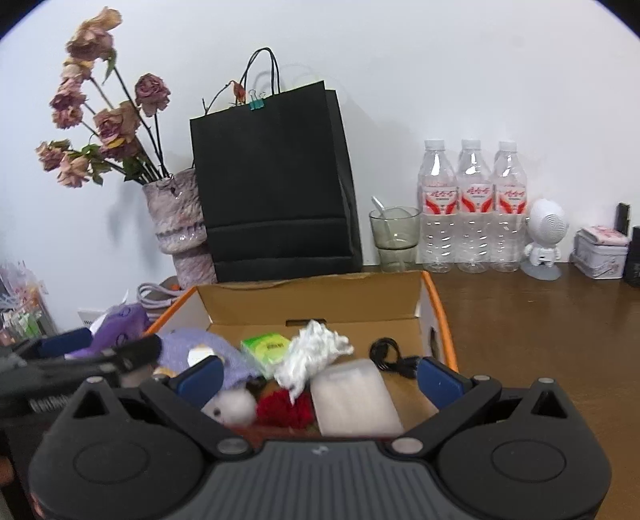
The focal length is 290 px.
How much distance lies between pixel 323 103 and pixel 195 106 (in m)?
0.330

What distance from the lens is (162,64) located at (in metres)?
0.452

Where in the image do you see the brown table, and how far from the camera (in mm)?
[539,320], 332 mm

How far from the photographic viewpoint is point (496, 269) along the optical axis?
0.473 meters

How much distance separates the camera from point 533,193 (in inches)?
16.65

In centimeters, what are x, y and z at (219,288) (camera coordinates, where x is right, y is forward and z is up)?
(-14.8, 42.1, 0.2)

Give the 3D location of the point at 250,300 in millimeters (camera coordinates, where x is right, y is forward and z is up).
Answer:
(-100, 420, -16)

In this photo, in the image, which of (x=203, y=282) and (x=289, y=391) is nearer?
(x=289, y=391)

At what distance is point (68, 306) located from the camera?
1044mm

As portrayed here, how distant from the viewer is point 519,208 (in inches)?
15.65

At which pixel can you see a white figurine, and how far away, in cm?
(544, 236), 39.5 cm

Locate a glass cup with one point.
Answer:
[394, 236]

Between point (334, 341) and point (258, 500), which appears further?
point (334, 341)

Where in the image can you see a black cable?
(386, 353)

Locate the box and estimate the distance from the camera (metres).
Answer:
[312, 300], 0.402 metres

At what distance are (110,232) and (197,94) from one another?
1.699 ft

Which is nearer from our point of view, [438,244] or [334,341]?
[334,341]

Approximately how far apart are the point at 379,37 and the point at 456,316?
0.473 metres

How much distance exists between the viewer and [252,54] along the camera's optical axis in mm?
422

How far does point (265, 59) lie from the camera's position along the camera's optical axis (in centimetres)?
42.3

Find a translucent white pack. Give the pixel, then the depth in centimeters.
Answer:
(354,395), 24.1 centimeters

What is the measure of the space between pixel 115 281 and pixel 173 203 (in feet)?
1.833

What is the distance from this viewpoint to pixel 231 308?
434mm
